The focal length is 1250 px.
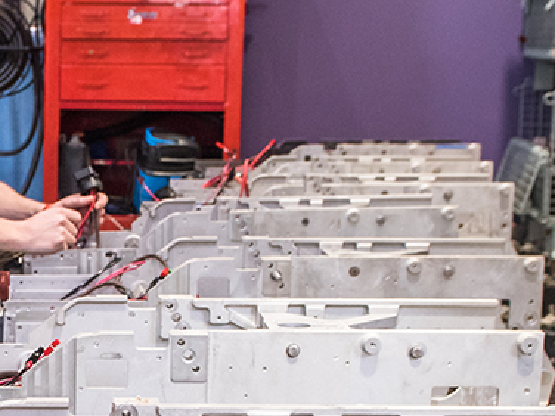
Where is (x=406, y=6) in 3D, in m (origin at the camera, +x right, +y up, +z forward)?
(0.47, 0.79, 5.11)

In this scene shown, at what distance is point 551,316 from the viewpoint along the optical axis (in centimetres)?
349

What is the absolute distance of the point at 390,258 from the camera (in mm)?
1997

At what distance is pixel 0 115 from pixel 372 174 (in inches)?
99.1

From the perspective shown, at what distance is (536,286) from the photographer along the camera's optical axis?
199cm

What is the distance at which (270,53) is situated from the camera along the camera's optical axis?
5116 mm

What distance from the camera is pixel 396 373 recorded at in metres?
1.57

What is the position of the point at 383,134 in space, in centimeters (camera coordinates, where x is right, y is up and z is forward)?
(39, 29, 523)

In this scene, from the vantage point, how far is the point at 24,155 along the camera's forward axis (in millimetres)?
5260

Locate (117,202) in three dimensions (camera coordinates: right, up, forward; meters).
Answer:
(-0.58, 0.02, 4.58)

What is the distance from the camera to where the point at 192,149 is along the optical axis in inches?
171

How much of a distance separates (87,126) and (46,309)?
310 cm

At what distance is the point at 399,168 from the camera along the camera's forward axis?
3207 mm

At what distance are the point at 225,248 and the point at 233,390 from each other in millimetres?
600

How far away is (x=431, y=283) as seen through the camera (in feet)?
6.62

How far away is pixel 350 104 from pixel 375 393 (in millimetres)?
3671

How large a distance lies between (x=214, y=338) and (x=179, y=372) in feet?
0.19
